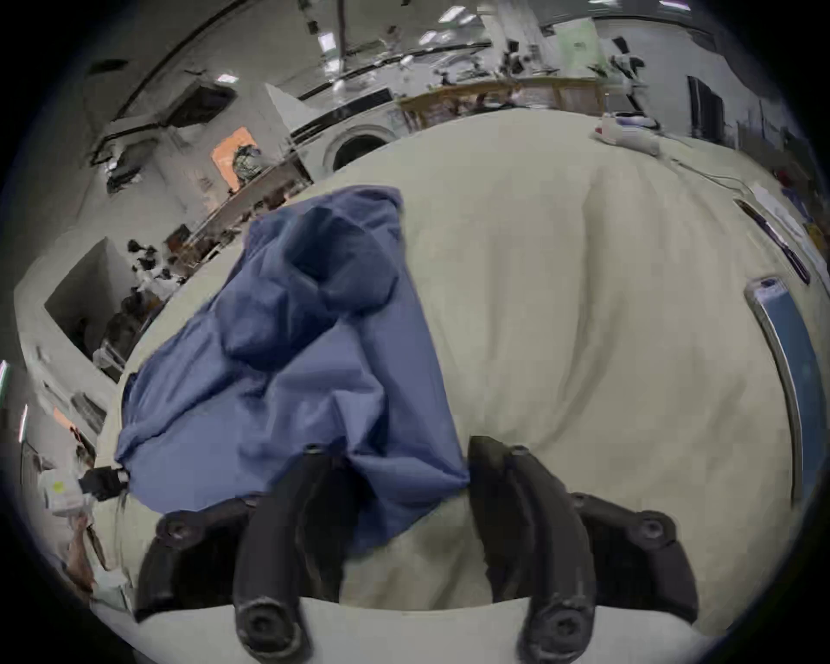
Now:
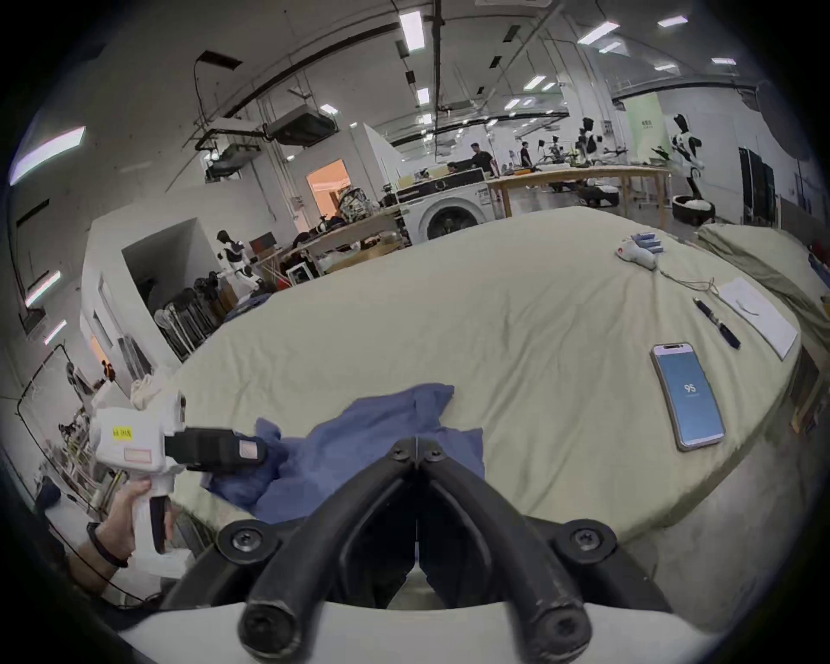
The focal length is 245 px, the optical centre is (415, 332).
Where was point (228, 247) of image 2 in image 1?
[141, 255]
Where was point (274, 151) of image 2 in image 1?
[171, 137]
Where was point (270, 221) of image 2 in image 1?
[181, 212]
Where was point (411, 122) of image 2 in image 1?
[317, 73]
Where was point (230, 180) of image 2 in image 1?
[132, 184]
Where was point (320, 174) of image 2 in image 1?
[223, 147]
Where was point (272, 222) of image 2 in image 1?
[182, 213]
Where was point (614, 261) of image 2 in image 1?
[598, 144]
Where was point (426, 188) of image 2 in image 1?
[325, 121]
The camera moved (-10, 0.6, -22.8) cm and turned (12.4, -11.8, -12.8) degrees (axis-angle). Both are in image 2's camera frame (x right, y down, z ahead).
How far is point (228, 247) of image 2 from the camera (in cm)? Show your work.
Same point in image 1: (141, 255)
Lens distortion: too large to triangulate
Depth: about 306.0 cm
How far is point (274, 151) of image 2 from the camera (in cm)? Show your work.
Same point in image 1: (171, 137)
Lens distortion: too large to triangulate
Depth: about 451.9 cm
